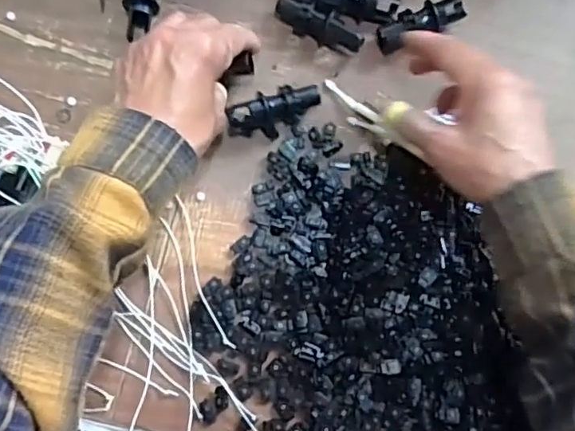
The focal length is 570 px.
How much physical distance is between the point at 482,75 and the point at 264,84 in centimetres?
16.3

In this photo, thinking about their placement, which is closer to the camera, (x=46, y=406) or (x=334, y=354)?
(x=46, y=406)

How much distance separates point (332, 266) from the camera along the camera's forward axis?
0.379m

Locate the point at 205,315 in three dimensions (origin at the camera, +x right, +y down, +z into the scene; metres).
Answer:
(-0.055, 0.067, 0.377)

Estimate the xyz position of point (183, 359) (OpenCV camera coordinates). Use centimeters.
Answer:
(-6.9, 9.5, 37.1)

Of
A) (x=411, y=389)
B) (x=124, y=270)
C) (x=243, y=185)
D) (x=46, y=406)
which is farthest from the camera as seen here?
(x=243, y=185)

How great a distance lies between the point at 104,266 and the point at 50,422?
7.6cm

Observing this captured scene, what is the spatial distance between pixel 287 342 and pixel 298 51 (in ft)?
0.695

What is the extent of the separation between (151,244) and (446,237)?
0.663 feet

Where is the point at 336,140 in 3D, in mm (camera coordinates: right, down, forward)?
(35, -53, 405)

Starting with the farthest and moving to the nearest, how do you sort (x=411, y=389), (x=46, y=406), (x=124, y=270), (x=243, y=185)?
(x=243, y=185), (x=411, y=389), (x=124, y=270), (x=46, y=406)

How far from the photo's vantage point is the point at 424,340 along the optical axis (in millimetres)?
370

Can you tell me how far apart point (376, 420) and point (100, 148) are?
0.784ft

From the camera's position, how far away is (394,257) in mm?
374

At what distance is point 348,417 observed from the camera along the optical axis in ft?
1.198

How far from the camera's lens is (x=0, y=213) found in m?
0.297

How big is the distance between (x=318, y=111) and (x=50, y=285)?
0.224 metres

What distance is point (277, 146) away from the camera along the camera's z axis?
1.332 feet

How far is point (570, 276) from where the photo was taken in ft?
0.889

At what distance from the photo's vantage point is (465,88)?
12.44 inches

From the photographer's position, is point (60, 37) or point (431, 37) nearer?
point (431, 37)

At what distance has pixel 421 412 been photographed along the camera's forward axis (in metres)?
0.370

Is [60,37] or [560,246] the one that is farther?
[60,37]
